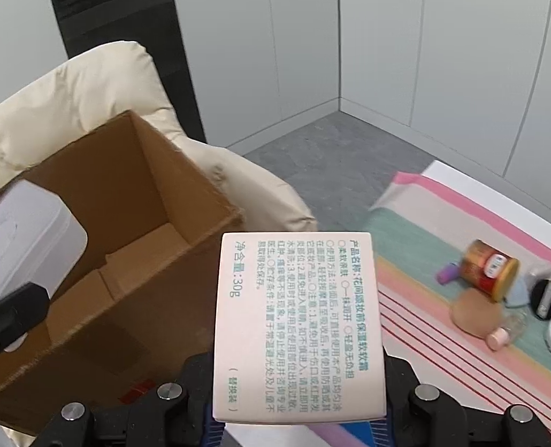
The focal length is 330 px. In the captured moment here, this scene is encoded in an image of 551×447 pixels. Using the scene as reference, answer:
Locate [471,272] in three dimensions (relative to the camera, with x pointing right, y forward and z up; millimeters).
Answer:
(226, 331, -55)

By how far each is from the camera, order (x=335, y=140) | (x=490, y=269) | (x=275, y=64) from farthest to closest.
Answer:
(x=335, y=140) → (x=275, y=64) → (x=490, y=269)

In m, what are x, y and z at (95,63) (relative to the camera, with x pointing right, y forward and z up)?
(-0.337, 0.495, 0.302)

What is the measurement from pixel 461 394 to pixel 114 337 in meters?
0.332

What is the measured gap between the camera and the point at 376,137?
1.413m

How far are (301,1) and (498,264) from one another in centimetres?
125.9

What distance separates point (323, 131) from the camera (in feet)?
4.888

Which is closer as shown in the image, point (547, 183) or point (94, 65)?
point (94, 65)

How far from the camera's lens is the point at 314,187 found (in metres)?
1.215

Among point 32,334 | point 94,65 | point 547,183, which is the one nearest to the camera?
point 32,334

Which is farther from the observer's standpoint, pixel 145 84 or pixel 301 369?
pixel 145 84

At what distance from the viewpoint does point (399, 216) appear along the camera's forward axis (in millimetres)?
453

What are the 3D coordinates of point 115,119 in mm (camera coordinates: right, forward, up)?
(-210, 382, 139)

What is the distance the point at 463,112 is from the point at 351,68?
579mm

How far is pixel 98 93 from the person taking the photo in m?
0.509

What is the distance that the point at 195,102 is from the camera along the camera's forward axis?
1.126 m

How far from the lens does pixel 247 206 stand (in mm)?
443

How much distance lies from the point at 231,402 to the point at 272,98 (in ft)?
4.541

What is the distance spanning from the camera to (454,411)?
6.2cm

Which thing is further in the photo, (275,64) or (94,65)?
(275,64)

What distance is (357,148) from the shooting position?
1368 mm

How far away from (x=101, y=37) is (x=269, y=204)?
2.736ft

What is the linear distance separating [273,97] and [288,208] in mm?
1059
